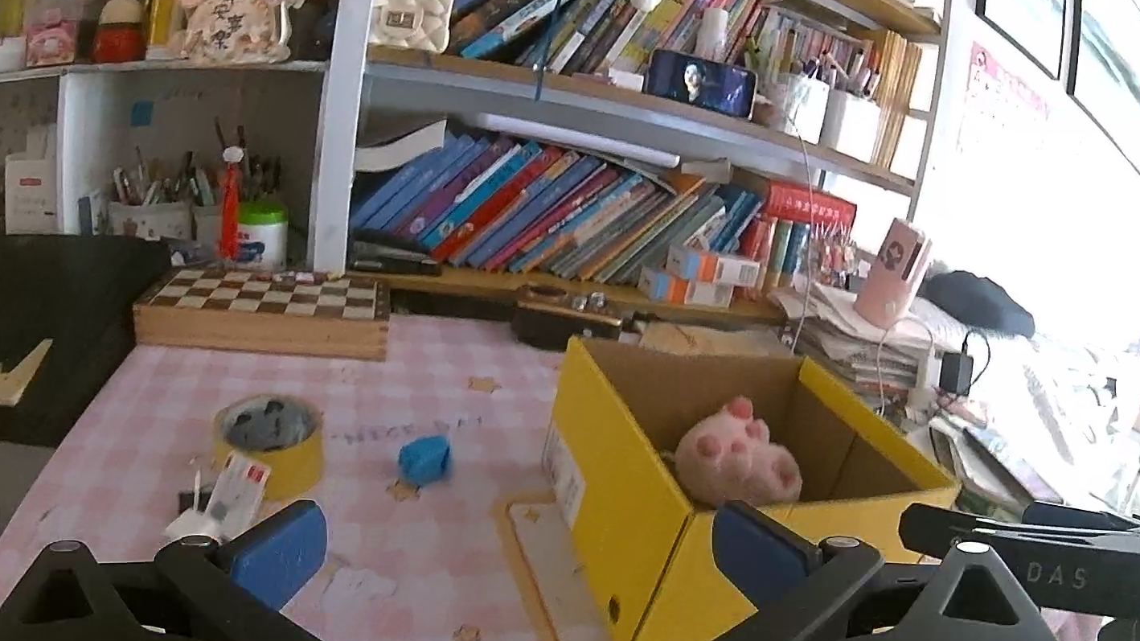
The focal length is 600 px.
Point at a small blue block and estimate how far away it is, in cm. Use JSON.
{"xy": [425, 460], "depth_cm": 44.1}
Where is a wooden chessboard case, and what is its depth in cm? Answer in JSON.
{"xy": [266, 315], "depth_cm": 57.9}
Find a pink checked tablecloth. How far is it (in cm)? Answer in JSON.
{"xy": [459, 392], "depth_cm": 59.3}
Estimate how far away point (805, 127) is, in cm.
76.5
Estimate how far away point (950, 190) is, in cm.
121.1
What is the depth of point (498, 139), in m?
0.781
